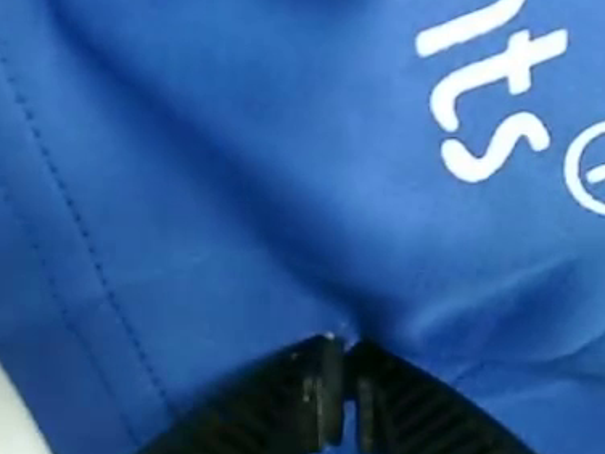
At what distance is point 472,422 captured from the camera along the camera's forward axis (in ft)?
0.330

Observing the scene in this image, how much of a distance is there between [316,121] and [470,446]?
0.052 m

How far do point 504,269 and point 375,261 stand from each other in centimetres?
2.4

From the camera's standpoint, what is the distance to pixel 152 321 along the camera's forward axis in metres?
0.120

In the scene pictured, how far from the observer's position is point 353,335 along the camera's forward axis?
0.418 feet

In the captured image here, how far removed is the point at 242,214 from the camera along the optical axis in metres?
0.117

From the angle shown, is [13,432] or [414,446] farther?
[13,432]

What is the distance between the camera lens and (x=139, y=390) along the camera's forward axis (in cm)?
12.3

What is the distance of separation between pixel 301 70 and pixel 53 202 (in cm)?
4.2

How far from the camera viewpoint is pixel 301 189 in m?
0.113

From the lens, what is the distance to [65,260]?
116 millimetres

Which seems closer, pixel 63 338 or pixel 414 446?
pixel 414 446

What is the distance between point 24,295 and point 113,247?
16 mm

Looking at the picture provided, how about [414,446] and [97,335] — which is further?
[97,335]

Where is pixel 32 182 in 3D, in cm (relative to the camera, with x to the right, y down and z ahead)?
(-3.9, -0.6, 11.2)

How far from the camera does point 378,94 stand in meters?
0.113

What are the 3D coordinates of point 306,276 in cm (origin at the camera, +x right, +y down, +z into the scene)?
(0.1, 0.8, 12.2)

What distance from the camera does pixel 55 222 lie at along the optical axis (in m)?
0.114

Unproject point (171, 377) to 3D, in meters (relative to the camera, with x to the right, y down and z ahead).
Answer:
(-0.022, 0.025, 0.123)

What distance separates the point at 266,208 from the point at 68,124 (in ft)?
0.102

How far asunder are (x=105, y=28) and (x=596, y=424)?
11.4 cm
